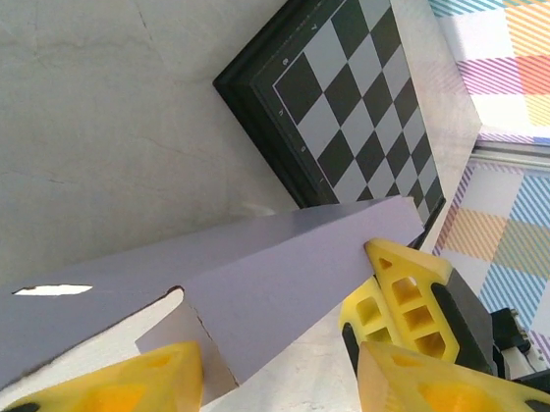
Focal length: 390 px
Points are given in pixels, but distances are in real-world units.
Point x=77, y=251 and point x=495, y=74 are 59 cm apart.
Point x=260, y=214 has a depth from the camera of 36 cm.
The camera sees point x=77, y=251 at a depth of 25 cm.
